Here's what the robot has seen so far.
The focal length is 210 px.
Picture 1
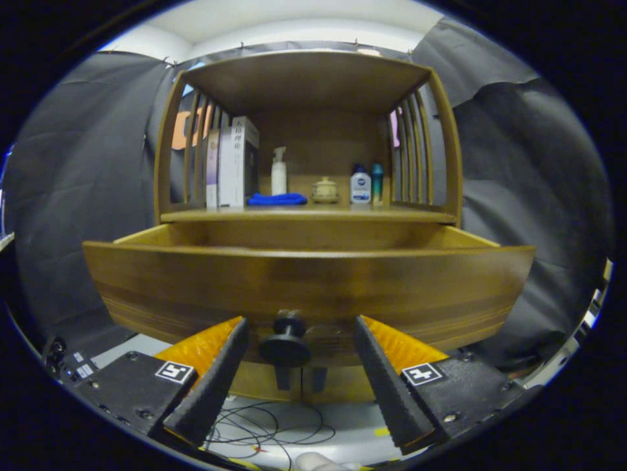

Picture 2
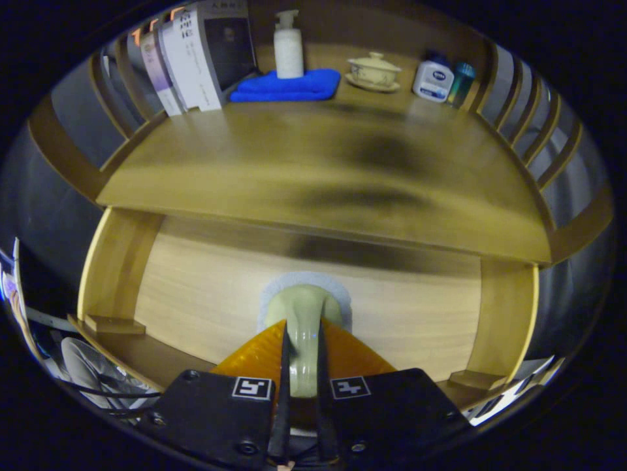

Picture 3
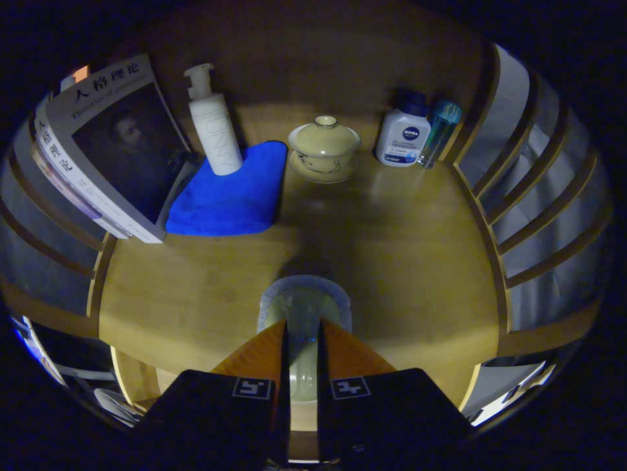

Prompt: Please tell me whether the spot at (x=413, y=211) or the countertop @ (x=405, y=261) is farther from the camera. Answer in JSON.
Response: {"result": "spot at (x=413, y=211)"}

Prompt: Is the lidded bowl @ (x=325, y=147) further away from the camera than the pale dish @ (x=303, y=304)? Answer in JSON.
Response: {"result": true}

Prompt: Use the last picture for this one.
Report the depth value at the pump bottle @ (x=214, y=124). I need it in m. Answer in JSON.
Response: {"result_m": 0.202}

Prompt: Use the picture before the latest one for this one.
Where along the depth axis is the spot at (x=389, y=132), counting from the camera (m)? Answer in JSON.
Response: {"result_m": 0.199}

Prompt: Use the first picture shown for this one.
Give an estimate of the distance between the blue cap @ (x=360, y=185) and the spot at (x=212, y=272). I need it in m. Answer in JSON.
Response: {"result_m": 0.551}

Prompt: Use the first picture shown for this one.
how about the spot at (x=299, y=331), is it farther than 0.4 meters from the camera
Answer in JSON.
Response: {"result": false}

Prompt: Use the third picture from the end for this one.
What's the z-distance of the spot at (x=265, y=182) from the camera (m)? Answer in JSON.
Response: {"result_m": 0.649}

